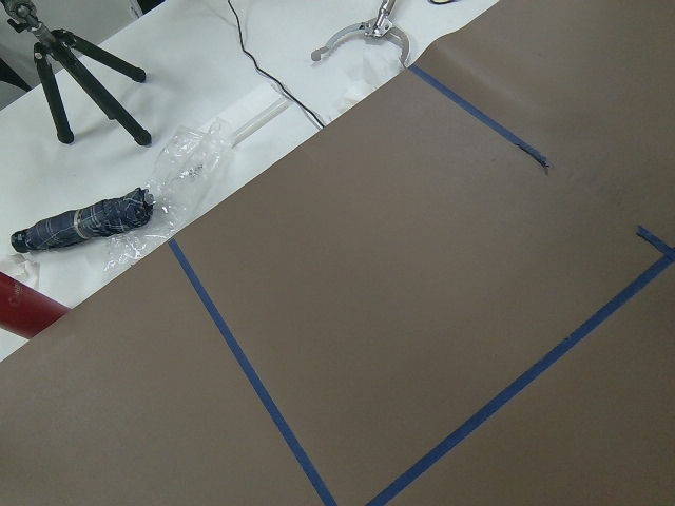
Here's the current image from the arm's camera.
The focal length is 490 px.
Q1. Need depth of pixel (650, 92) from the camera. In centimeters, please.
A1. Approximately 57 cm

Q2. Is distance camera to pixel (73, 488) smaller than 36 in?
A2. Yep

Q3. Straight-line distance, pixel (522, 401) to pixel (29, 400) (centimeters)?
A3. Approximately 55 cm

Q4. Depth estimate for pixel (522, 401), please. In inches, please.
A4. Approximately 18 in

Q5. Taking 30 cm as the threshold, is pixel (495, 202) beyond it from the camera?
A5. Yep

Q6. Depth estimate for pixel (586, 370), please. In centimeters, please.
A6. Approximately 45 cm

